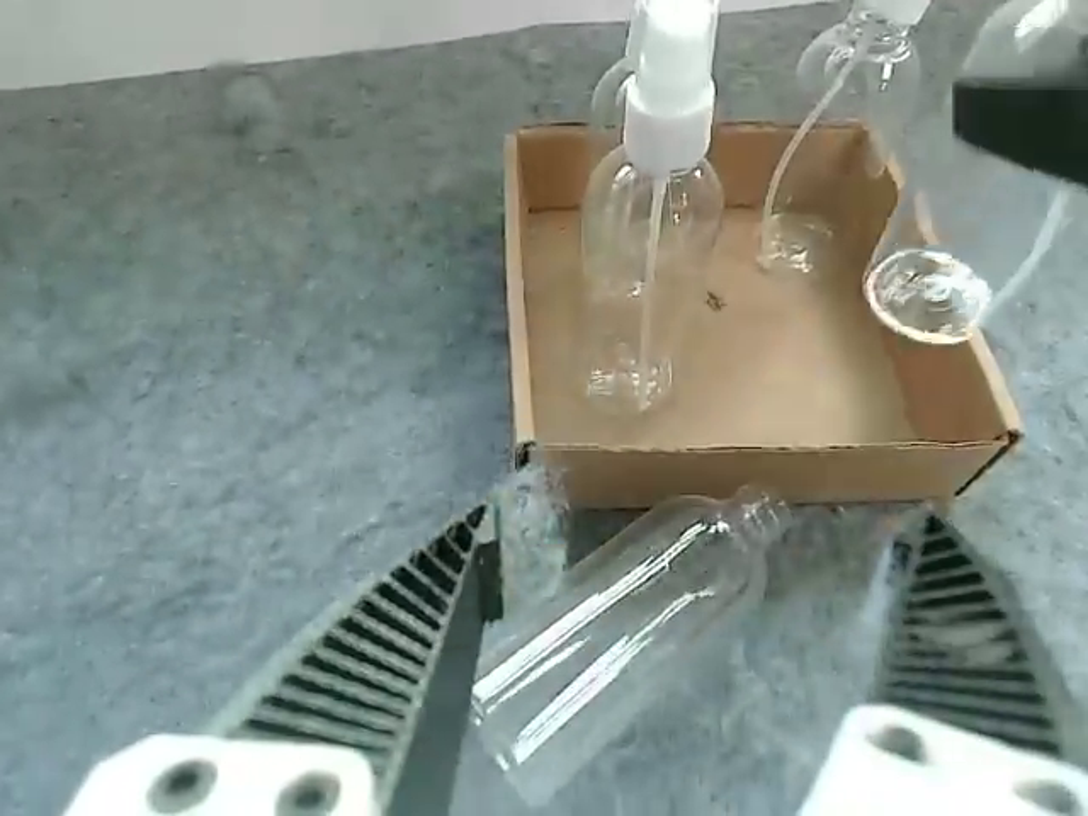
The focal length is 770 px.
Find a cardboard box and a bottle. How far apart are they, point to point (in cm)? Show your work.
Cardboard box: pixel (803, 400), depth ≈ 28.5 cm
Bottle: pixel (599, 653), depth ≈ 23.1 cm
Difference across the image ≈ 11.1 cm
Depth difference = 28.5 - 23.1 = 5.4 cm
Straight-line distance = sqrt(difference across the image^2 + depth difference^2) = sqrt(11.1^2 + 5.4^2) = 12.3 cm
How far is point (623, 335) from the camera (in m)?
0.259
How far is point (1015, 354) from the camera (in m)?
0.302
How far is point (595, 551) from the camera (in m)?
0.250
